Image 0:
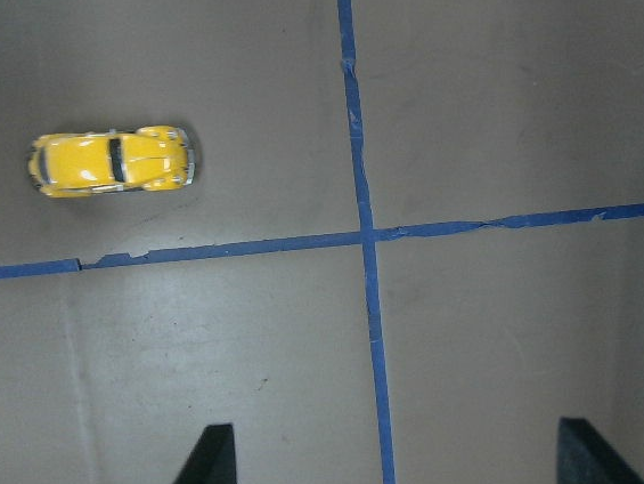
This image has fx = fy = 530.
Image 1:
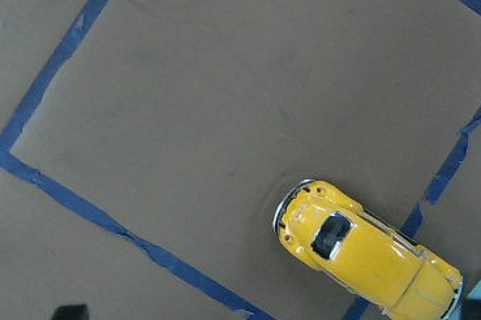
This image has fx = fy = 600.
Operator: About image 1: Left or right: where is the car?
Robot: Right.
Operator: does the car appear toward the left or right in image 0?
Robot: Left.
